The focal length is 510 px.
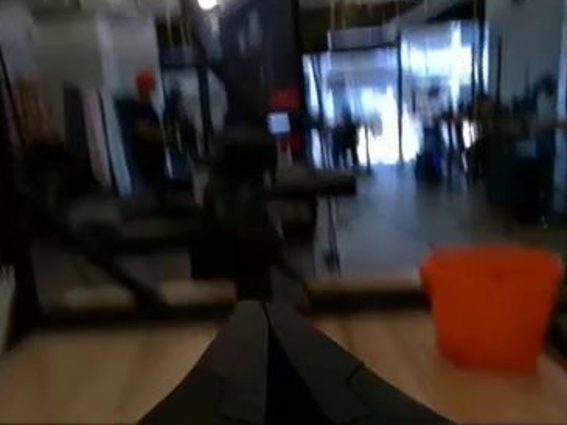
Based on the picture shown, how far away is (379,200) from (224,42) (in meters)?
4.02

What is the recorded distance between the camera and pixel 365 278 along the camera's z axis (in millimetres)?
897

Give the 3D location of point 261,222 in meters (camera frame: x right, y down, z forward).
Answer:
(-0.027, 0.012, 0.582)

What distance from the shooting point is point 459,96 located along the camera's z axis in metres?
5.41

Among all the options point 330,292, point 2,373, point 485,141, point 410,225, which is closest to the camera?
point 2,373

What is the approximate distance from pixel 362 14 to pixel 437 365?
520.9 centimetres

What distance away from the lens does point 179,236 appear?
45.42 inches

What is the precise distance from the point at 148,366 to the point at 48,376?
13.0cm

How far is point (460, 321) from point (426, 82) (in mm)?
5224

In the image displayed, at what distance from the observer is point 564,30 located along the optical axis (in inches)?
191.98

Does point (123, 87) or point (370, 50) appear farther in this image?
point (370, 50)

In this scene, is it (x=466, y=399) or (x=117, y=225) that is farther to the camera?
(x=117, y=225)

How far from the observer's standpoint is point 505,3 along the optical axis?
17.117 feet

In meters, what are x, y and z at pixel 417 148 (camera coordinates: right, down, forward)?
(1.371, -0.667, 5.552)

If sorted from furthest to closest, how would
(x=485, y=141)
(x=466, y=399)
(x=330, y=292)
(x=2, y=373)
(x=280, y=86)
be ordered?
(x=485, y=141)
(x=280, y=86)
(x=330, y=292)
(x=2, y=373)
(x=466, y=399)

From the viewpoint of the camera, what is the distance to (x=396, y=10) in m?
5.36

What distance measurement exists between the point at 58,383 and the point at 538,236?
4.33 meters

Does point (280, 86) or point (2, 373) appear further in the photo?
point (280, 86)

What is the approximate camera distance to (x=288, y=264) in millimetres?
823

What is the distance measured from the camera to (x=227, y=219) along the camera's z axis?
0.54m

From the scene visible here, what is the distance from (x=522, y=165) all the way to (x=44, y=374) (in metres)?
5.16

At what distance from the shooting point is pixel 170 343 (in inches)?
27.53

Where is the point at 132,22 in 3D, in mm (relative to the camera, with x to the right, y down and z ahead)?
(-1396, -1755, 4589)
